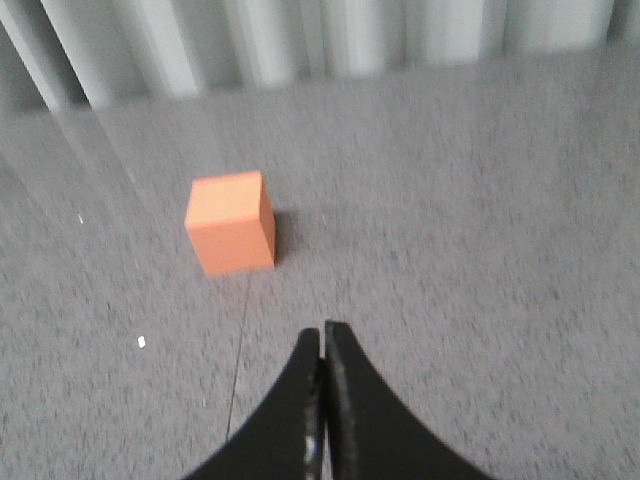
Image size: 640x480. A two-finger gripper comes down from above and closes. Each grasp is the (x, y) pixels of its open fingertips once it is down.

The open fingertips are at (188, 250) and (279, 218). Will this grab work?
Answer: Yes

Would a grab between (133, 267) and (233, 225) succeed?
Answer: No

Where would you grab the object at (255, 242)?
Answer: [[188, 253], [280, 208]]

